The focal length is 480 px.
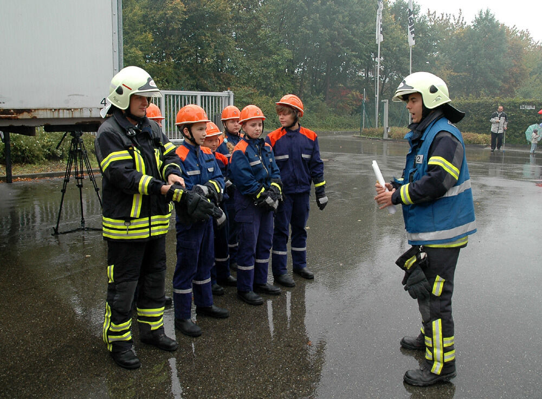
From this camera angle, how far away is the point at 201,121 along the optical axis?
171 inches

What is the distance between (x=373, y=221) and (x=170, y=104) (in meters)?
5.64

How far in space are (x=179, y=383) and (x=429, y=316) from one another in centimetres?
185

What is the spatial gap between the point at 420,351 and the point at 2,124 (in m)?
5.45

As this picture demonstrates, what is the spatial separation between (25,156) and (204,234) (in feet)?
37.7

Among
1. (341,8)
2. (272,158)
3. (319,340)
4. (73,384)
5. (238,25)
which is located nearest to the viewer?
(73,384)

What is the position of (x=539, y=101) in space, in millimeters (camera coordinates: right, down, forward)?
(14679, -5358, 26391)

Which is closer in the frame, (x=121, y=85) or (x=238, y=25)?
(x=121, y=85)

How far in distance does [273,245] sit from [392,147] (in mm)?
18744

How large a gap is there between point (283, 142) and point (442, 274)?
8.46 feet

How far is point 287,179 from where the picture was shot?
5.41 metres

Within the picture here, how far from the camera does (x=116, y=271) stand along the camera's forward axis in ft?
11.9

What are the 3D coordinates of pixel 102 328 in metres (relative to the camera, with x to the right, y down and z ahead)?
(-1.47, 1.12, 4.20)

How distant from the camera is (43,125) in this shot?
642 cm

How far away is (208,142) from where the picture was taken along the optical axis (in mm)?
5211

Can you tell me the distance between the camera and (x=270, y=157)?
507 cm

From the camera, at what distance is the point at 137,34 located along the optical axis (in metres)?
25.6

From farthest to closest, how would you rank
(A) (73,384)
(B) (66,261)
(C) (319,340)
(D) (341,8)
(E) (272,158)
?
(D) (341,8)
(B) (66,261)
(E) (272,158)
(C) (319,340)
(A) (73,384)

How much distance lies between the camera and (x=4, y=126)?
6574 millimetres

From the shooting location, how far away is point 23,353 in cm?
378

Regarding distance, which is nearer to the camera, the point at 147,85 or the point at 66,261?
the point at 147,85

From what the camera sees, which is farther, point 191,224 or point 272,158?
point 272,158

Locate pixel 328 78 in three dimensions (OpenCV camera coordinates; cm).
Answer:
(562, -1175, 4694)
